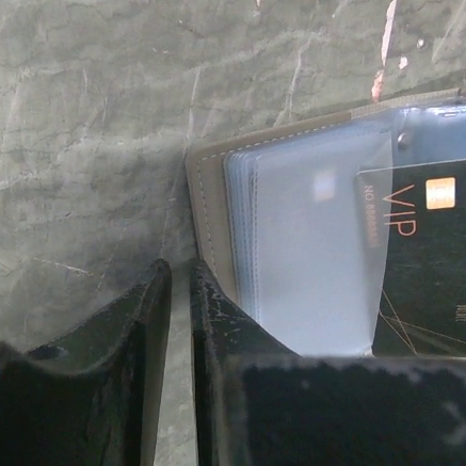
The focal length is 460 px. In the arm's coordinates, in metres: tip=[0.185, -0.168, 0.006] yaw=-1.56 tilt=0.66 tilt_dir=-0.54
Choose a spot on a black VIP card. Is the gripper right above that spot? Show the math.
Black VIP card: at (442, 207)
Spot straight below the gripper: (174, 261)
Gap right in the picture ≈ 0.085 m
Gap up in the picture ≈ 0.017 m
Picture right, in the arm's axes = (cos(yaw), sin(yaw)) = (cos(-1.56), sin(-1.56)) = (0.011, -1.000)
Picture up, in the arm's axes = (-sin(yaw), cos(yaw)) = (1.000, 0.011)
Move = gap right × picture right + gap up × picture up = 0.085 × (0.011, -1.000) + 0.017 × (1.000, 0.011) = (0.018, -0.085) m
New position = tip + move = (0.185, -0.168) + (0.018, -0.085) = (0.203, -0.253) m
Distance to move = √(0.018² + (-0.085)²) = 0.087 m
Lined up (within 0.02 m)? 0.087 ≥ 0.02, so no
